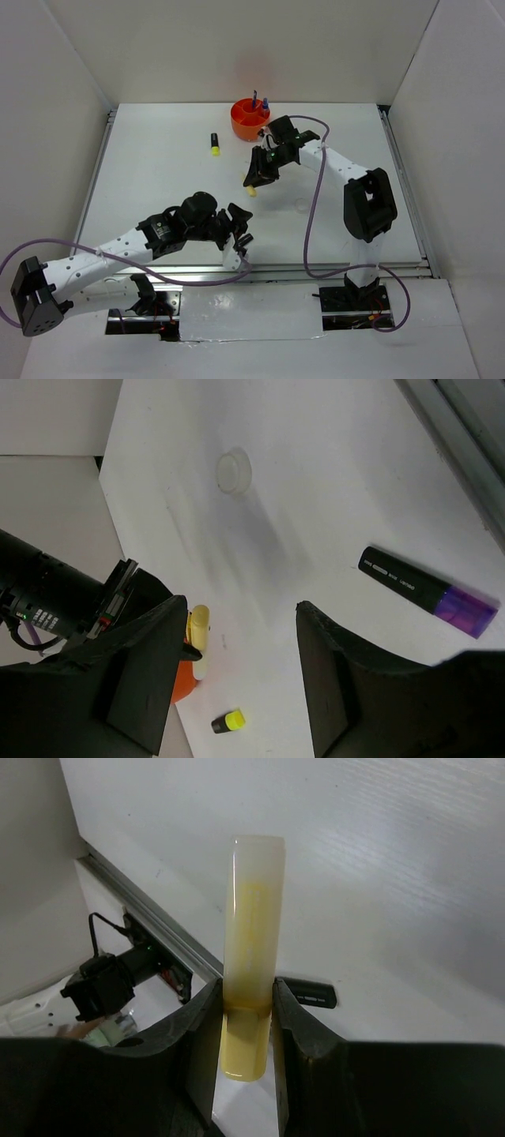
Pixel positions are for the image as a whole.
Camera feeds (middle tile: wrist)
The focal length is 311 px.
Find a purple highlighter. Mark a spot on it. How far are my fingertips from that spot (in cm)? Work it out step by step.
Where the fingertips would meet: pixel (239, 606), depth ~ 14.9 cm
Purple highlighter: pixel (426, 592), depth ~ 23.5 cm
Forward = object depth - fingertip depth = 23.5 - 14.9 = 8.6 cm
Right of the fingertips ~ 13.9 cm
Down from the fingertips ~ 0.0 cm
Total distance = sqrt(forward**2 + right**2 + down**2) = sqrt(8.6**2 + 13.9**2 + 0.0**2) = 16.3 cm
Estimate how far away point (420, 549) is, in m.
0.248
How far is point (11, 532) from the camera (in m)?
0.676
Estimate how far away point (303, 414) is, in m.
0.308
